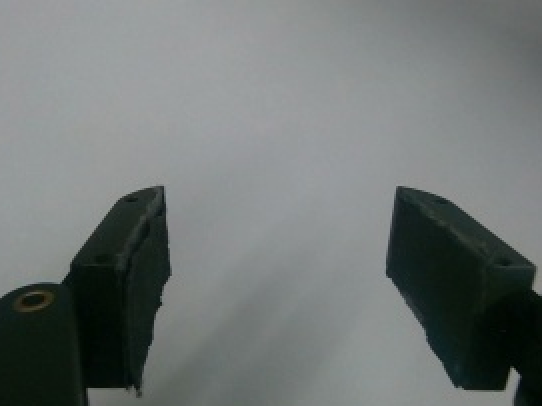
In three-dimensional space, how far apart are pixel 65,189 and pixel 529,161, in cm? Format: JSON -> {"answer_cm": 25}
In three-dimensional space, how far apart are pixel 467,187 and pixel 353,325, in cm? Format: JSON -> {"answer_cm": 11}
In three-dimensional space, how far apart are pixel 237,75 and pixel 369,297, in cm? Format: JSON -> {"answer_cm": 14}
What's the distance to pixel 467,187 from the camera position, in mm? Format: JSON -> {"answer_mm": 238}
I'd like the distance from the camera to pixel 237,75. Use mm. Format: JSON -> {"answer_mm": 251}
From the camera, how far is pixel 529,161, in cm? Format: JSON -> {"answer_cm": 26}
